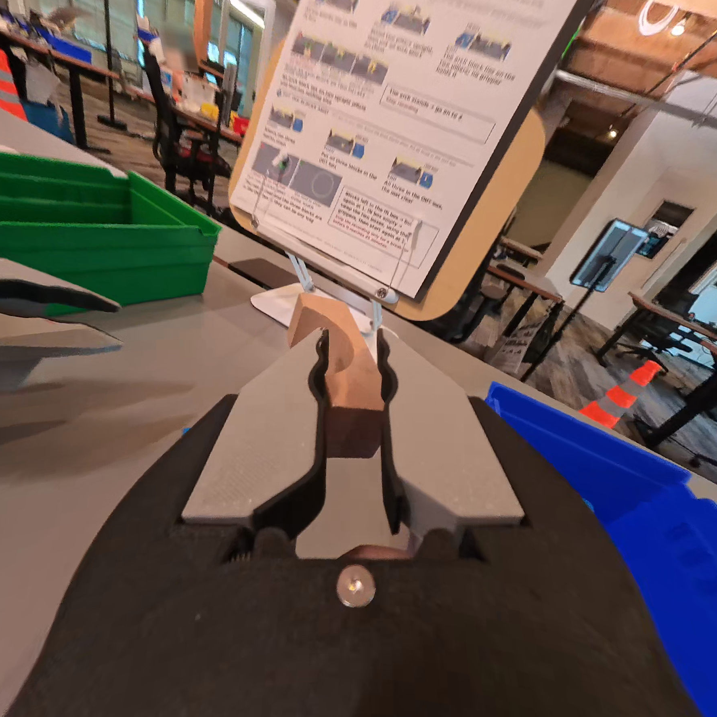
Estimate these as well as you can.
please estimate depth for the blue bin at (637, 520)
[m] approximately 0.345 m
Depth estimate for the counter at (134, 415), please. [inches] approximately 10.9 in
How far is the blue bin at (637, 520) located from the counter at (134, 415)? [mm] approximately 507 mm
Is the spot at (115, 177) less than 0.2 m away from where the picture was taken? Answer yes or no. no
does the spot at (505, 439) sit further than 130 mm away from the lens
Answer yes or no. no
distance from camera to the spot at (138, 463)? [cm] approximately 24.6 cm
